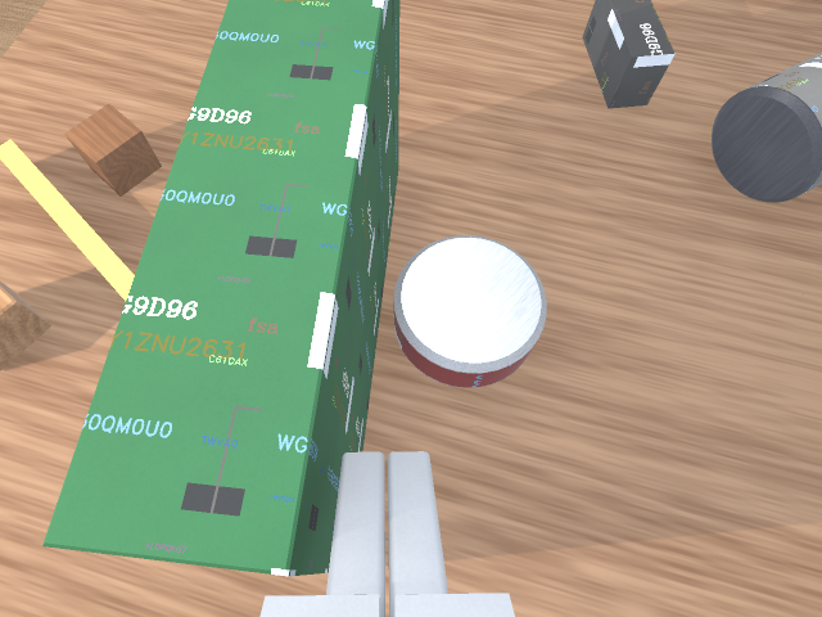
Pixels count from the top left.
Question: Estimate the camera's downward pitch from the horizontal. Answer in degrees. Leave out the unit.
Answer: 65

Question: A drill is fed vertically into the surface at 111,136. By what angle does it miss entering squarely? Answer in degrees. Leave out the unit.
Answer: 0

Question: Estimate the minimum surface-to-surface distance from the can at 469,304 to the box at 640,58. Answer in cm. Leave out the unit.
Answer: 16.3

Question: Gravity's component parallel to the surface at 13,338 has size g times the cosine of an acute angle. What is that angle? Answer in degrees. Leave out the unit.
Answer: 0

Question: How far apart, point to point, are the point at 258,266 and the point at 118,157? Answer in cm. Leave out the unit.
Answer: 25.8

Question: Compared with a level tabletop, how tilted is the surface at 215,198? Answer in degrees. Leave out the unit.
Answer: 0

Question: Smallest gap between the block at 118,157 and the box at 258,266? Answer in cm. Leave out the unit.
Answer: 10.8

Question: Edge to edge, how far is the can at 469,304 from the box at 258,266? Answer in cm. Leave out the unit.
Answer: 0.9

